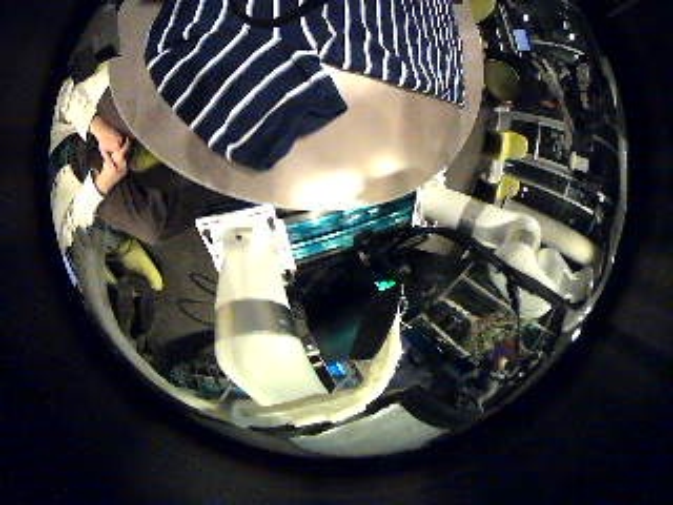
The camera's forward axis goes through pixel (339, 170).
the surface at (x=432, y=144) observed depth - 27.6 centimetres
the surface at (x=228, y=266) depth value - 16.1 centimetres
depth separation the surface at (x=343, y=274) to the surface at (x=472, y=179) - 184.4 centimetres
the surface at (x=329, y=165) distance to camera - 19.4 centimetres
